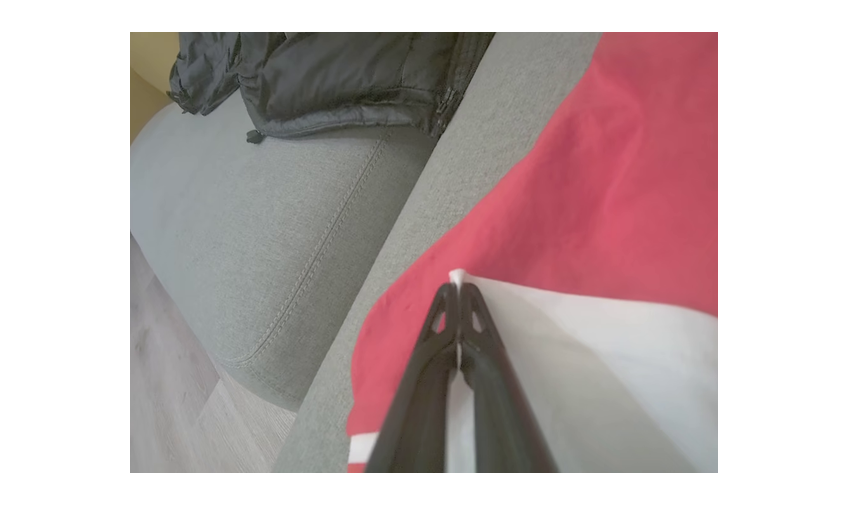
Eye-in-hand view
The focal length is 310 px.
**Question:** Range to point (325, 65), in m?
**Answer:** about 0.305 metres

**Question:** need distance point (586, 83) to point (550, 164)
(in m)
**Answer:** about 0.049 metres

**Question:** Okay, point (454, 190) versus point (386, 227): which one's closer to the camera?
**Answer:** point (454, 190)

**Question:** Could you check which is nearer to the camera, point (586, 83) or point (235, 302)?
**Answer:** point (586, 83)

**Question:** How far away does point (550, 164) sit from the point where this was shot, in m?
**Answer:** about 0.120 metres

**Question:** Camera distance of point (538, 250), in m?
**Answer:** about 0.114 metres

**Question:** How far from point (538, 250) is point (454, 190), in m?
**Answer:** about 0.083 metres

